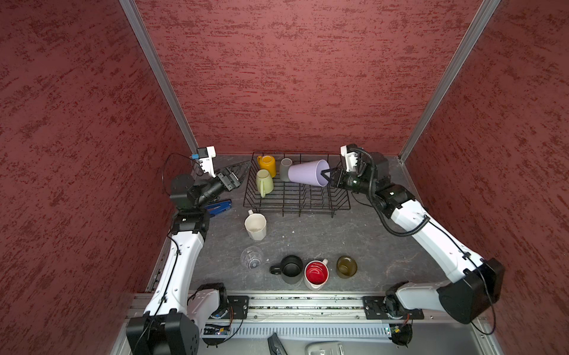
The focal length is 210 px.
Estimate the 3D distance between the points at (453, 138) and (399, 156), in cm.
37.8
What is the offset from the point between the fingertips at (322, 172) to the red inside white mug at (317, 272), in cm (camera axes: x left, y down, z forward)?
0.9, 37.9, 7.2
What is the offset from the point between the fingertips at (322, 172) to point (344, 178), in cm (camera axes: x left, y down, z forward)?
-5.7, 2.1, -8.8
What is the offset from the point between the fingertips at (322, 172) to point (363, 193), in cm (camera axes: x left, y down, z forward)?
-10.4, 6.3, -11.9
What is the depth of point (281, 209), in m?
1.02
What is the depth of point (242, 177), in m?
0.61
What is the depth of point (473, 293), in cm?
39.9
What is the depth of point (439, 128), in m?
0.99
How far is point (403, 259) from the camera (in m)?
0.88
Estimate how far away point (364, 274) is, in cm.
83.5
